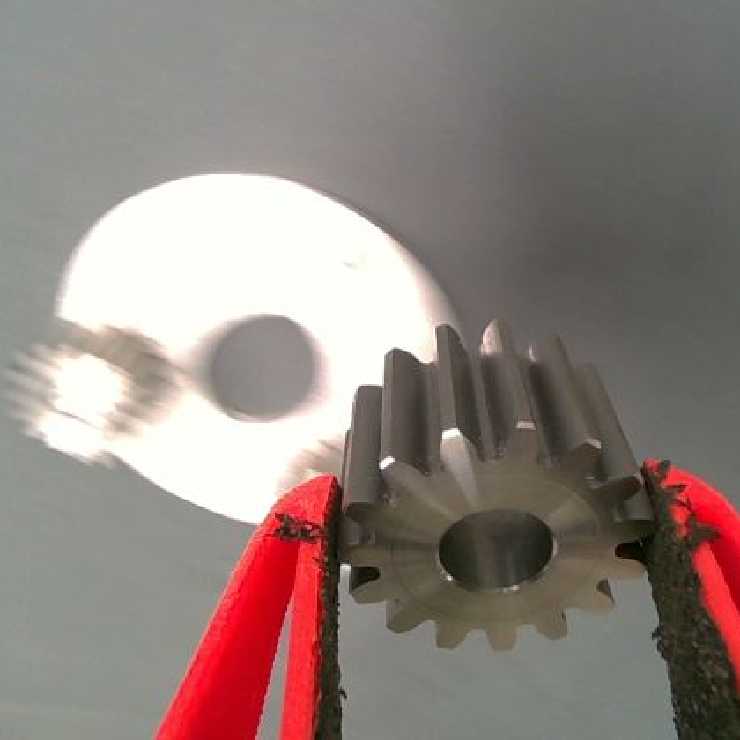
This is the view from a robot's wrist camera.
Prompt: Which way do you tap the smaller gear seen at (90,386), left or right in this view, to open the gap between it and the big long-toothed steel gear seen at (492,494)?
Response: left

Prompt: Pulled directly away from the camera, would the big long-toothed steel gear seen at (492,494) lead the way ahead of the smaller gear seen at (90,386)?
Response: no

Prompt: Suppose a toss meant for the big long-toothed steel gear seen at (492,494) hit the smaller gear seen at (90,386) instead. Did it go wide to the right or left of the target, as seen by the camera?
Response: left

Prompt: Assuming they are the same real size, which would fill less of this camera's frame, the big long-toothed steel gear seen at (492,494) or the smaller gear seen at (90,386)?
Response: the smaller gear

